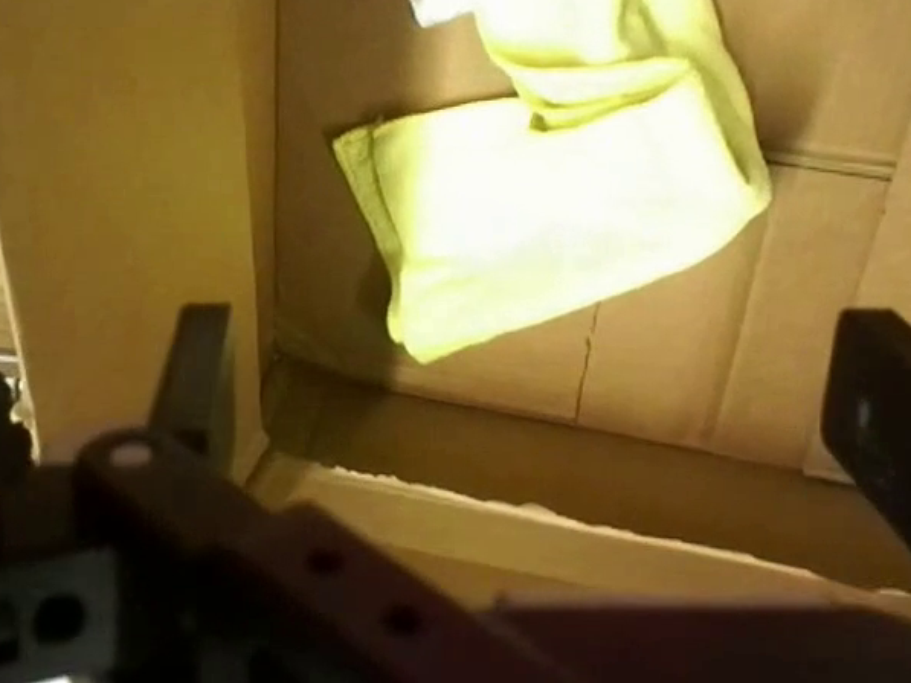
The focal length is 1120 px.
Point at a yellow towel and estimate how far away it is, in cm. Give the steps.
Location: (553, 195)
Endpoints: (340, 167), (720, 34)
Apparent size = sqrt((720 - 340)^2 + (167 - 34)^2) = 403 px
Physical size: about 19.1 cm
Distance = focal length * physical size / apparent size = 1120 * 19.1 / 403 = 53.1 cm
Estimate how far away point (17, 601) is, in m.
0.11
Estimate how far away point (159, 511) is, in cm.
10.5
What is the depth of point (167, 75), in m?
0.40
